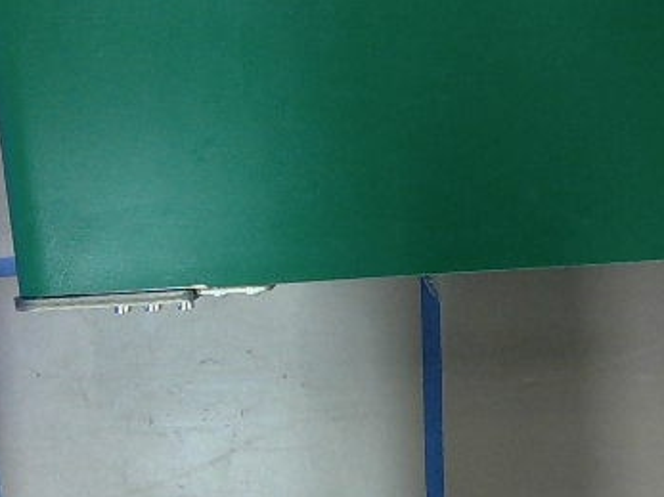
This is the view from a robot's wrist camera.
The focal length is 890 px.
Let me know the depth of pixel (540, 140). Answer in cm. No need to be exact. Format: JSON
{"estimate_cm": 38}
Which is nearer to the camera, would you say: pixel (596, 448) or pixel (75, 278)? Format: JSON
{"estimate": "pixel (75, 278)"}
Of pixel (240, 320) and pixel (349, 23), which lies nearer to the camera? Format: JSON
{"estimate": "pixel (349, 23)"}
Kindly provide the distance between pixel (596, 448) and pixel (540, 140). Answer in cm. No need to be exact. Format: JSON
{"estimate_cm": 18}
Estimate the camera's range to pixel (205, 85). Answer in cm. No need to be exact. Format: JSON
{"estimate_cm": 39}
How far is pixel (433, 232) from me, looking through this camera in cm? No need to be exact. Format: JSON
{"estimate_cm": 39}
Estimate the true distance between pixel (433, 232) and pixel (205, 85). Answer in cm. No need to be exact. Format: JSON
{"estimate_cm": 12}
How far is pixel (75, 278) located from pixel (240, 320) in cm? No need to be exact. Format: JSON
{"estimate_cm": 10}
